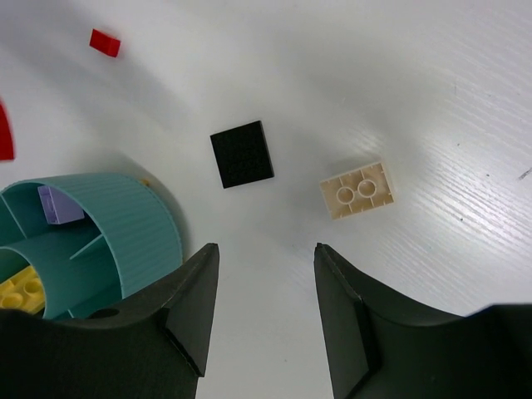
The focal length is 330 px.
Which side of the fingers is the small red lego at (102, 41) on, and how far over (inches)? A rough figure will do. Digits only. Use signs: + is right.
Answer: -6
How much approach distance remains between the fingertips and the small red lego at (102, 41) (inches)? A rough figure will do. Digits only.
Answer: 9
